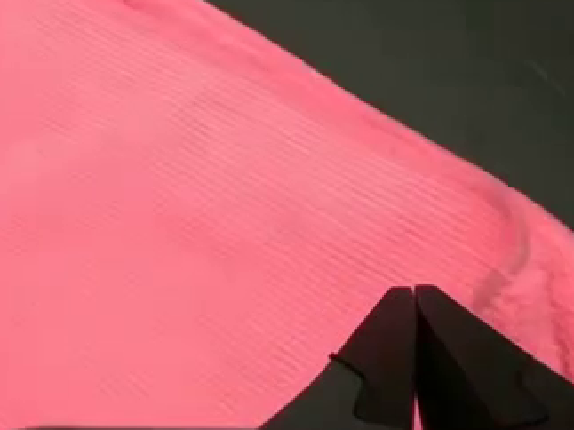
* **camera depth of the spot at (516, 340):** 12.5 cm
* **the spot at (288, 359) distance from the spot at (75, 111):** 9.9 cm
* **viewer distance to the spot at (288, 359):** 14.3 cm
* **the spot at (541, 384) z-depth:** 6.4 cm
